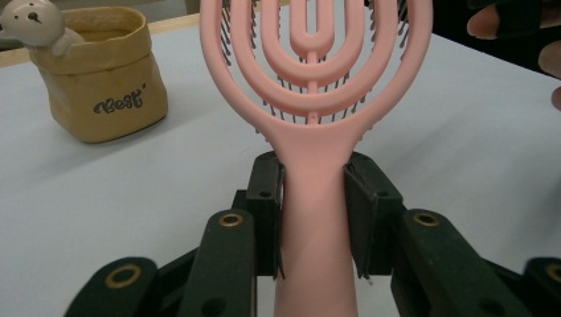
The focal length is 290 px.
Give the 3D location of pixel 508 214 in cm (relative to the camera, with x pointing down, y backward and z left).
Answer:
(3.9, -19.7, -15.8)

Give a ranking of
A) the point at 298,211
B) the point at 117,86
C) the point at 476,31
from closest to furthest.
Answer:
the point at 298,211 < the point at 476,31 < the point at 117,86

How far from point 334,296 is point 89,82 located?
0.20 m

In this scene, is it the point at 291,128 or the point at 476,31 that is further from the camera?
the point at 476,31

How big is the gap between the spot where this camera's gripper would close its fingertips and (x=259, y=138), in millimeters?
132

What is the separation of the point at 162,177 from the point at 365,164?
16.5cm

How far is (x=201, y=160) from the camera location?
219 mm

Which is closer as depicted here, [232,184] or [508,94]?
[232,184]

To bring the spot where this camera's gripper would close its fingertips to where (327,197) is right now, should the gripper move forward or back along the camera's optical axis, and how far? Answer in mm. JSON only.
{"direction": "back", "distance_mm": 34}

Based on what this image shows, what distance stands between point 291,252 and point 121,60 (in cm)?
18.5

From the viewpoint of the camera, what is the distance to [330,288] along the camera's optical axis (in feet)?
0.25

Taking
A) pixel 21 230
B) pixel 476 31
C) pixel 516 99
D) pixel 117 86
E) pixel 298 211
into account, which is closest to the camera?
pixel 298 211

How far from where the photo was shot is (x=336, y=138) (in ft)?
0.27

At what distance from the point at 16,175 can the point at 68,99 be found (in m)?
0.07

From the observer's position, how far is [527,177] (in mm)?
223

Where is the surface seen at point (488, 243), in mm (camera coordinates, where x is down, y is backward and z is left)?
(54, -181, -132)

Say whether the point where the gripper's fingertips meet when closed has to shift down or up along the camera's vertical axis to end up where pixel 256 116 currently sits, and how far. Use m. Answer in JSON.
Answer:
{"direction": "up", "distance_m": 0.020}

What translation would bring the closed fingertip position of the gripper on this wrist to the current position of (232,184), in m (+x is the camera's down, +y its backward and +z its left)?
(0.011, -0.091, 0.044)

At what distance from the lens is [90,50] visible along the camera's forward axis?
180 millimetres

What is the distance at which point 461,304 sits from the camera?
4.3 cm

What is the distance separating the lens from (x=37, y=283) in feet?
0.49

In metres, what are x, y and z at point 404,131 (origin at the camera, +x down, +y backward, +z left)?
(-0.025, -0.257, -0.111)

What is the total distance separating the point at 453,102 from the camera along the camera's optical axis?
11.56 inches

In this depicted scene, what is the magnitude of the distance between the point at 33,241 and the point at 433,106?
0.34m

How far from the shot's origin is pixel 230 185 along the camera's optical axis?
8.02 inches

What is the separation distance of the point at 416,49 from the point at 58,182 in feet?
0.75

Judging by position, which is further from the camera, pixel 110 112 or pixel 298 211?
pixel 110 112
